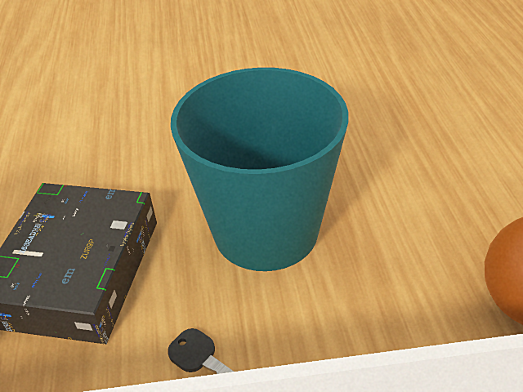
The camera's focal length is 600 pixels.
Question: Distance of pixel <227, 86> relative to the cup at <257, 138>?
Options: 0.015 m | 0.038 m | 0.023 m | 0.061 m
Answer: 0.038 m

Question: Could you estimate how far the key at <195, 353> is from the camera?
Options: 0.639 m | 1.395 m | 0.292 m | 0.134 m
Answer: 0.292 m

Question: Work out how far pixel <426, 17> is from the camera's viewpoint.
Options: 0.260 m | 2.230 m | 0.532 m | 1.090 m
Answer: 0.532 m

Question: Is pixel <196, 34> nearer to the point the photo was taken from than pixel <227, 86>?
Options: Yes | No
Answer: No

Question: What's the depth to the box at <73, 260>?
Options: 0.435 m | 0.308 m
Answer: 0.308 m

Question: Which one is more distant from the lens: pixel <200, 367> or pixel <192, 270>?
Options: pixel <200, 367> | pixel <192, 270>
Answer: pixel <192, 270>

